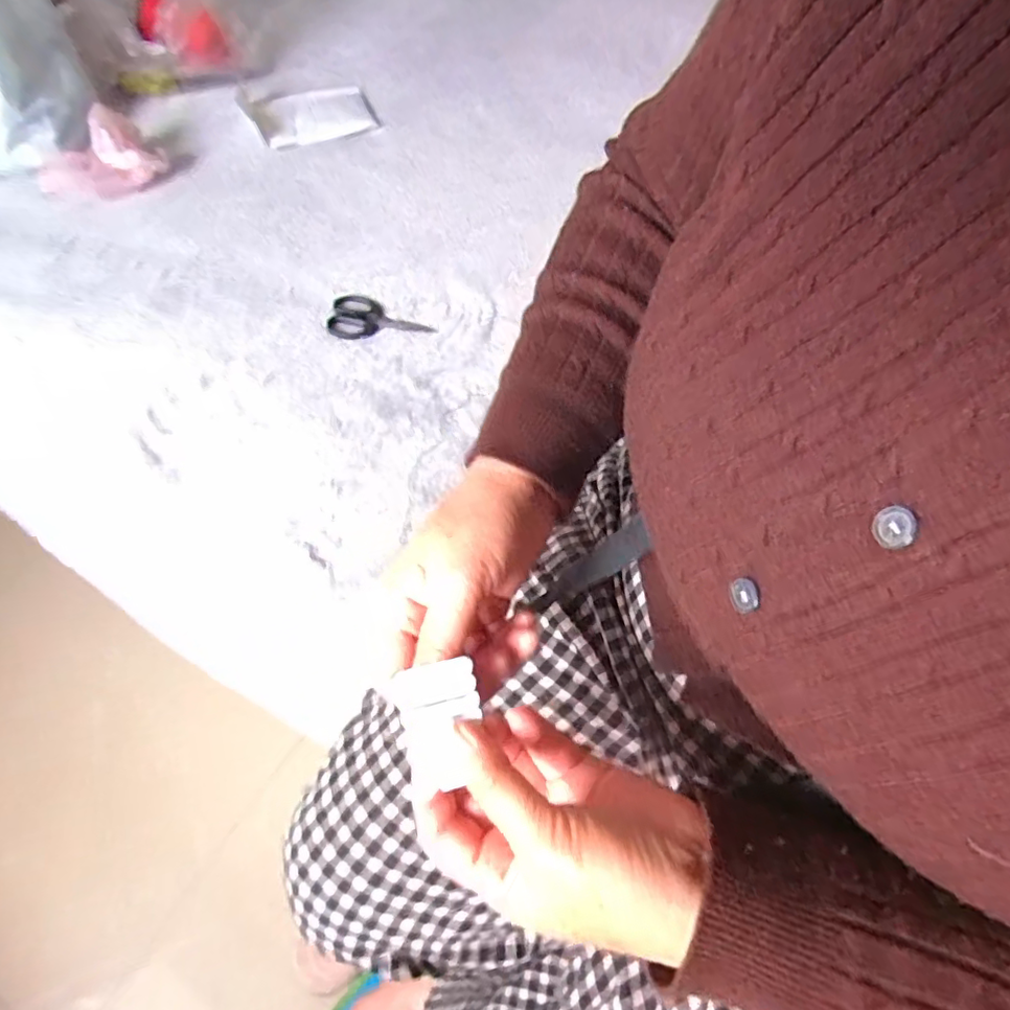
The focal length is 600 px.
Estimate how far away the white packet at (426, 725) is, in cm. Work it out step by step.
Endpoints: (423, 664), (452, 791)
Physical size ~ 5.7 cm
Apparent size = sqrt((452 - 423)**2 + (791 - 664)**2) = 130 px
Depth = focal length * physical size / apparent size = 600 * 5.7 / 130 = 26.3 cm
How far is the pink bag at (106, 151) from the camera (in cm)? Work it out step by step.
Endpoints: (118, 112), (48, 194)
Physical size ~ 12.9 cm
Apparent size = sqrt((118 - 48)**2 + (194 - 112)**2) = 108 px
Depth = focal length * physical size / apparent size = 600 * 12.9 / 108 = 71.7 cm
